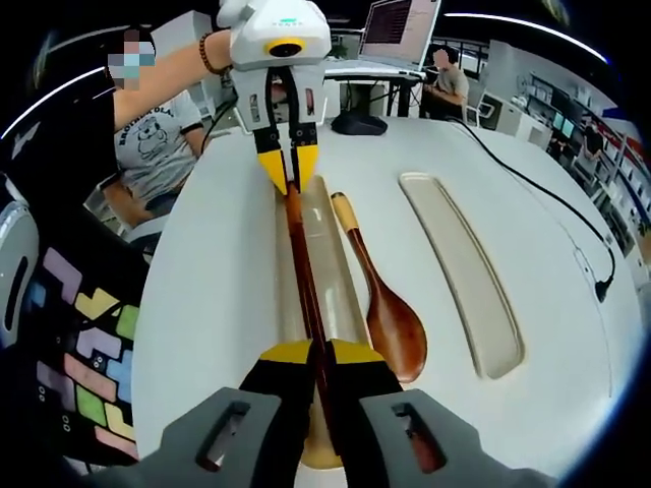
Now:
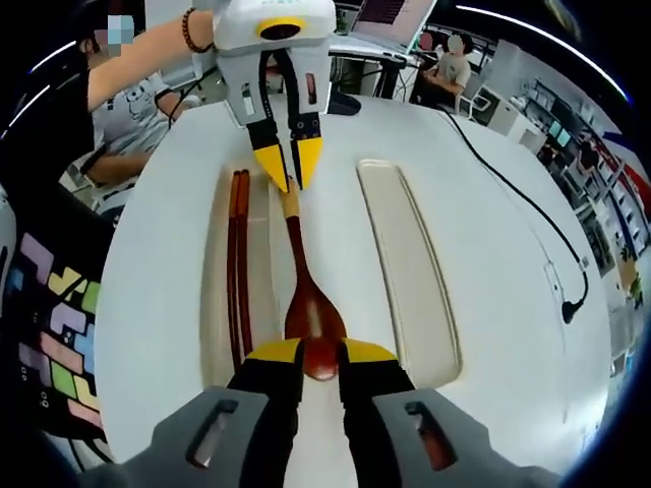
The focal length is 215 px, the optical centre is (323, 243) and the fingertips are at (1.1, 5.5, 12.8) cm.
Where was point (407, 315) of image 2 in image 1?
[471, 310]
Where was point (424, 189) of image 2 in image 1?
[462, 196]
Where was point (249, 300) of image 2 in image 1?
[324, 311]
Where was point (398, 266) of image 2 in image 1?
[455, 268]
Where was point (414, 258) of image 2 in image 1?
[468, 259]
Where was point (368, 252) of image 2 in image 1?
[428, 258]
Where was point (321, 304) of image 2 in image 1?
[398, 307]
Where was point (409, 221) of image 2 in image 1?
[457, 226]
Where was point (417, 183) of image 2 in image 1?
[455, 192]
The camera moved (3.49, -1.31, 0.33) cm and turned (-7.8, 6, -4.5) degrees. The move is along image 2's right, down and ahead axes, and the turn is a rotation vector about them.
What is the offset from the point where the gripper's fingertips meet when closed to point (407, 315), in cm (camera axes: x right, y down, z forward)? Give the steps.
Match in image 1: (471, 310)
Lens distortion: too large to triangulate
Depth by eye ≈ 15.2 cm
Right of the camera ≈ 6.6 cm
Down from the camera ≈ 5.6 cm
Offset = (right, down, depth) − fingertips = (6.6, 5.6, 15.2) − (1.1, 5.5, 12.8) = (5.5, 0.1, 2.4) cm
Would closing now pinch that exact spot? no
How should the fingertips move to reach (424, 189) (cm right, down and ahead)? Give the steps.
Match in image 1: (462, 196)
Lens distortion: too large to triangulate
Depth by eye ≈ 23.1 cm
Right of the camera ≈ 12.1 cm
Down from the camera ≈ -6.4 cm
Offset = (right, down, depth) − fingertips = (12.1, -6.4, 23.1) − (1.1, 5.5, 12.8) = (11.0, -11.9, 10.3) cm
Would closing now pinch that exact spot? no
